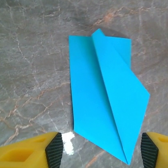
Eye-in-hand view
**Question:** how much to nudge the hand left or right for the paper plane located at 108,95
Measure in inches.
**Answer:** right 0.3 in

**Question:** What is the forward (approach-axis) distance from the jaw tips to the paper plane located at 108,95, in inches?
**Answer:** roughly 3.6 in

